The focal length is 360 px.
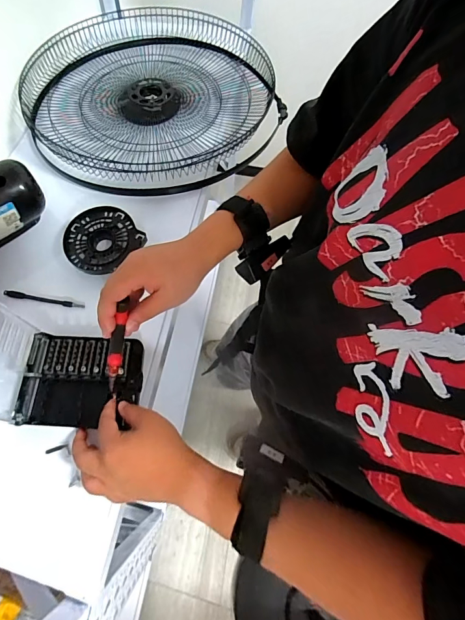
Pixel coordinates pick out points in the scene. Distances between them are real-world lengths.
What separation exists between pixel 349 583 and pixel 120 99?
2.469 feet

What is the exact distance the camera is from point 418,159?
0.226 m

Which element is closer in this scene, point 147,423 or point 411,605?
point 411,605

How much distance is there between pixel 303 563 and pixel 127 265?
0.946ft

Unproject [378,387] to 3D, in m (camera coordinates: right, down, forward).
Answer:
(0.094, 0.046, 0.275)

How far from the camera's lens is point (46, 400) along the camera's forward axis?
1.540 feet

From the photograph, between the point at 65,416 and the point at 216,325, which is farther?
the point at 216,325

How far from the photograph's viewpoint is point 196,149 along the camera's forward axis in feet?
2.132

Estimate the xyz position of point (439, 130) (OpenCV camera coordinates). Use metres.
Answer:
(0.122, -0.109, 0.215)

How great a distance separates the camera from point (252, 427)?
1.372 metres

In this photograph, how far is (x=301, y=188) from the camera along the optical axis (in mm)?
422

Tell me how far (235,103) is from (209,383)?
3.297ft

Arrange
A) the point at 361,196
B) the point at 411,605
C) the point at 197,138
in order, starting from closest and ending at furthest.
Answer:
the point at 361,196 < the point at 411,605 < the point at 197,138

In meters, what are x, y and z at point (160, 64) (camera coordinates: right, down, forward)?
(-0.160, -0.551, 0.699)

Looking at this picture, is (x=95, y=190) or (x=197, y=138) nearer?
(x=95, y=190)

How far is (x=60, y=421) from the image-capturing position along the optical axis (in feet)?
1.528

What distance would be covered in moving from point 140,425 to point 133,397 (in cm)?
7.2

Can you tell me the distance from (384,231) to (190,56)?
0.741m

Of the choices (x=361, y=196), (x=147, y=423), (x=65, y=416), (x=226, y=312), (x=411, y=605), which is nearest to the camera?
(x=361, y=196)

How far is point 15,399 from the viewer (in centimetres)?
47.7

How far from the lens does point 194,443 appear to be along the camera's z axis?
1375mm

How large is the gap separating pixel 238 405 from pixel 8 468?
0.998 metres

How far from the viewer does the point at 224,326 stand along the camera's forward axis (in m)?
1.528
